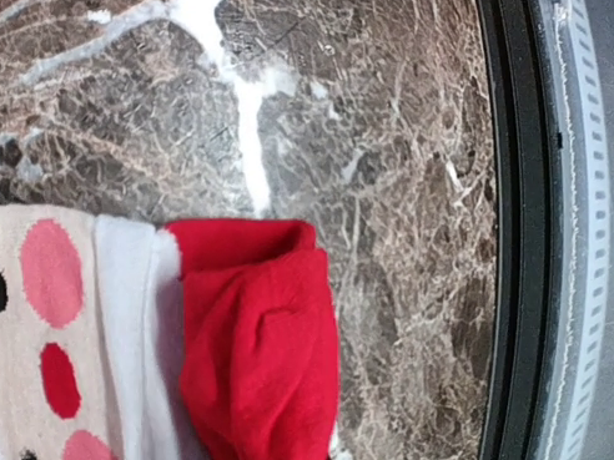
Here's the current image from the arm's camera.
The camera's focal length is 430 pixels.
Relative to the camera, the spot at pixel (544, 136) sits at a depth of 0.17 m.
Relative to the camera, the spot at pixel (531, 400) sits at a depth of 0.18 m.
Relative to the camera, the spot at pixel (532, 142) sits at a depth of 0.17 m.
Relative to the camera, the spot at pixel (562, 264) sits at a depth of 0.18 m.
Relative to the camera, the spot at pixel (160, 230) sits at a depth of 0.09 m.
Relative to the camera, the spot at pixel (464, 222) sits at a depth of 0.14 m.
